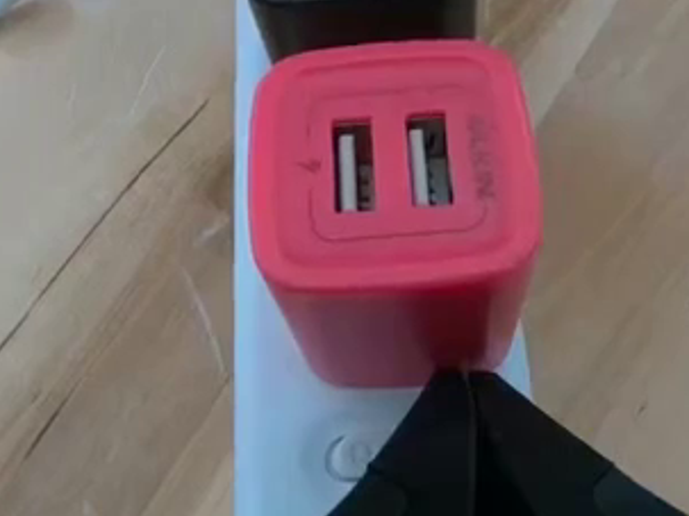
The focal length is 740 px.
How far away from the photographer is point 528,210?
0.277ft

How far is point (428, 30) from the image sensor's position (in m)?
0.11

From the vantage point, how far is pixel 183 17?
0.20 m

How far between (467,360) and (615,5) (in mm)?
120

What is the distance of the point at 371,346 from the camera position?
100mm

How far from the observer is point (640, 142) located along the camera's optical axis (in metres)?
0.17

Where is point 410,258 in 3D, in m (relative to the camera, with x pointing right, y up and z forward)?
(0.008, 0.000, 0.084)

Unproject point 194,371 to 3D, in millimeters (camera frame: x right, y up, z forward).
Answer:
(-32, -25, 160)

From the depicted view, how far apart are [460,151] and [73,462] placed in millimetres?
113

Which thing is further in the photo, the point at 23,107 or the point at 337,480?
the point at 23,107

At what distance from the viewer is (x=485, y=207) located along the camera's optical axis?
0.280 feet

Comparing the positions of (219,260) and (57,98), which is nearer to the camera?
(219,260)

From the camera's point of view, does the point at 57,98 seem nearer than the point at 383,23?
No

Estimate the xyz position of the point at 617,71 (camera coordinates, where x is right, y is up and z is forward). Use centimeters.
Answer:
(6.6, 4.5, 17.4)

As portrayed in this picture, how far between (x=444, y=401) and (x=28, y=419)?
0.356 ft

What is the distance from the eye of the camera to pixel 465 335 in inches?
3.79

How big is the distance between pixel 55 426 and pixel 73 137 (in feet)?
0.24

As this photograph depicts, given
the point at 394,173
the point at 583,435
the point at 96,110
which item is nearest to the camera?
the point at 394,173

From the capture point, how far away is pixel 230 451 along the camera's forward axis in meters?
0.15

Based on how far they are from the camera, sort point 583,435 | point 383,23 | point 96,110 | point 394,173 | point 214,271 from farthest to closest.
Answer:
1. point 96,110
2. point 214,271
3. point 583,435
4. point 383,23
5. point 394,173

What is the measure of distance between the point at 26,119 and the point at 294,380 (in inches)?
4.52

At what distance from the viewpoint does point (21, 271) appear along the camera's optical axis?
17.7cm

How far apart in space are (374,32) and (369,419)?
0.06 m
